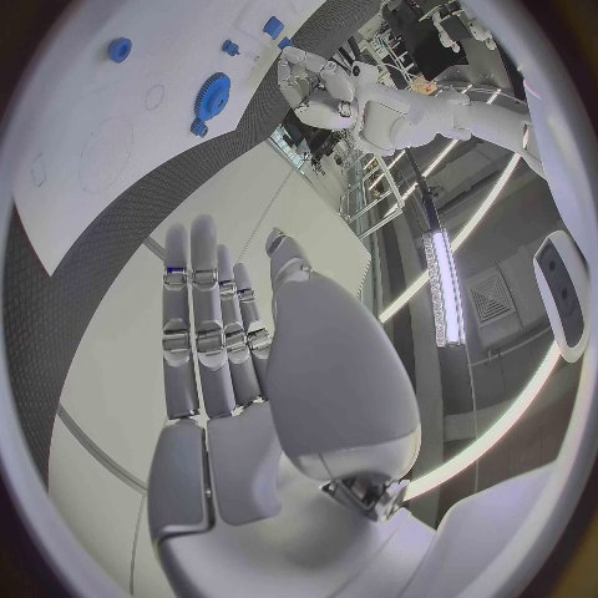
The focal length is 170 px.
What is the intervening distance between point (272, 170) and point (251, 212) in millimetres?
333

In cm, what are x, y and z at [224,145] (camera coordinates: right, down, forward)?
(-15.9, -28.7, 31.1)

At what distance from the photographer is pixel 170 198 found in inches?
9.85

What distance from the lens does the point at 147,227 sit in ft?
0.739

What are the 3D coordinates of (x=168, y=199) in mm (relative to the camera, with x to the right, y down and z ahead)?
(-237, -152, 249)

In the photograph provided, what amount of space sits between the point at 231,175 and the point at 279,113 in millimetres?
733

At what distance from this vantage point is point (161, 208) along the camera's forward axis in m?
0.239

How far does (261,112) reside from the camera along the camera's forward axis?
33.2 centimetres

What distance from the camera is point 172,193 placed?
0.249 m

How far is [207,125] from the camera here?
0.195 metres

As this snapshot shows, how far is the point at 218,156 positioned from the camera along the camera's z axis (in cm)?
32.9

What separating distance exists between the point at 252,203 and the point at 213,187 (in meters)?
0.299

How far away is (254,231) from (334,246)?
696mm

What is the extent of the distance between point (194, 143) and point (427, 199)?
0.843 m

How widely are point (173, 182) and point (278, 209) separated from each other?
1.092 m

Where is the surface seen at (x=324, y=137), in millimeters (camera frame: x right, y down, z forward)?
(354, -1477, 1573)

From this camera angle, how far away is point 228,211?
3.537 ft

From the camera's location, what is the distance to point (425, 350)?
198.6cm
